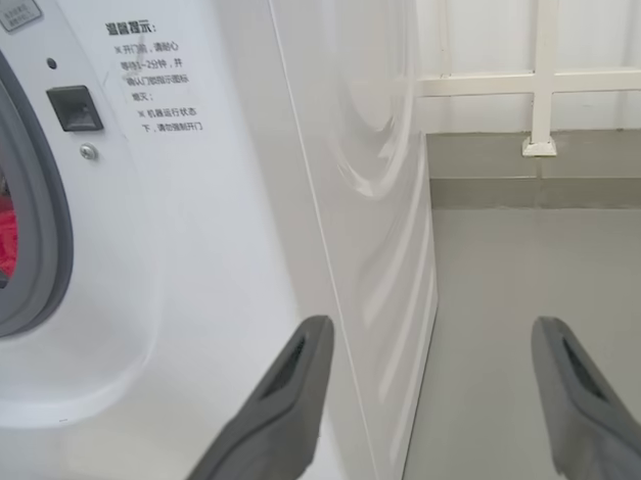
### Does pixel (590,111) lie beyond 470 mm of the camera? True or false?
True

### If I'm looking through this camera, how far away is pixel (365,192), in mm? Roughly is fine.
407 mm

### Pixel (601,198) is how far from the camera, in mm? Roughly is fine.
991 mm

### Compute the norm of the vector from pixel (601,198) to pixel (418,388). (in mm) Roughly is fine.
645 mm

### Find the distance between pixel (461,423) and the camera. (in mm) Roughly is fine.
617 mm

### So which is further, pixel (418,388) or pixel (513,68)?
Pixel (513,68)

